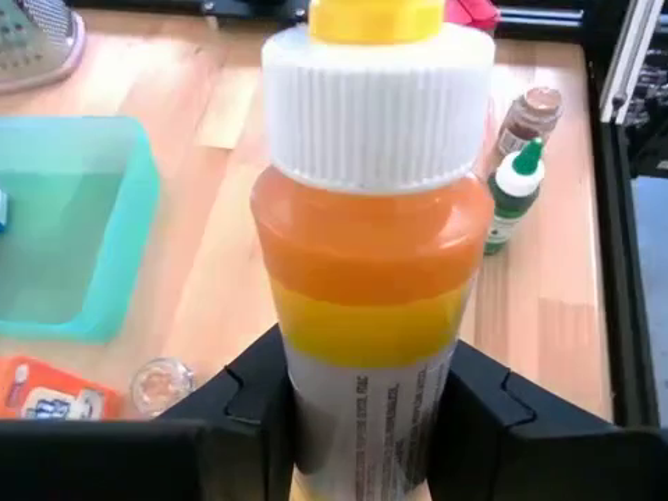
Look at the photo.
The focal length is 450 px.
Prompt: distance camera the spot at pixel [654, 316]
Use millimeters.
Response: 1182mm

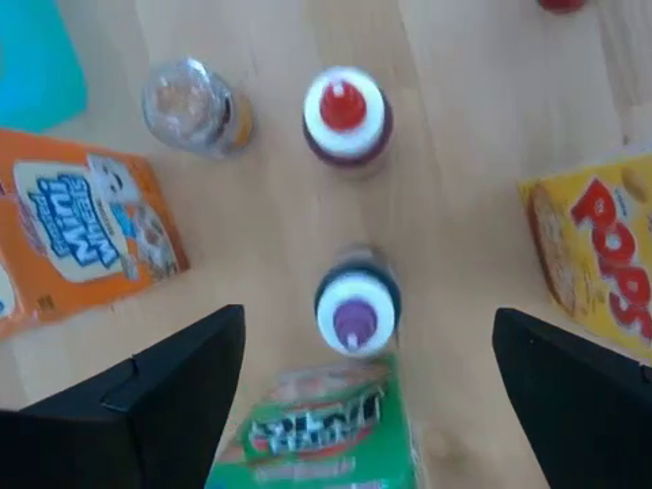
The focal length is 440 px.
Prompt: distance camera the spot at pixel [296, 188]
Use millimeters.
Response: 248mm

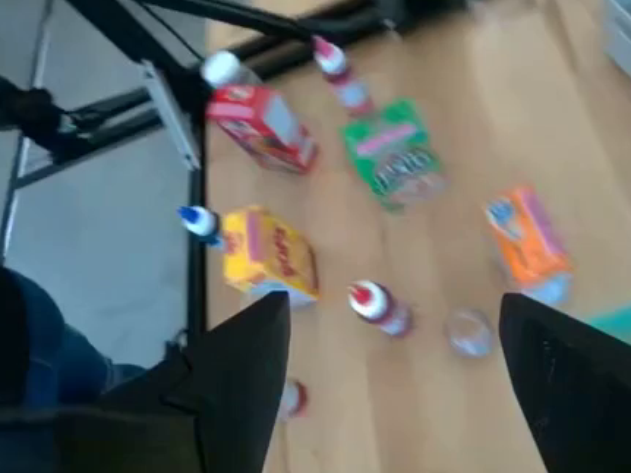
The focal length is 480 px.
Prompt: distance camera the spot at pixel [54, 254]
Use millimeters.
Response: 2107mm

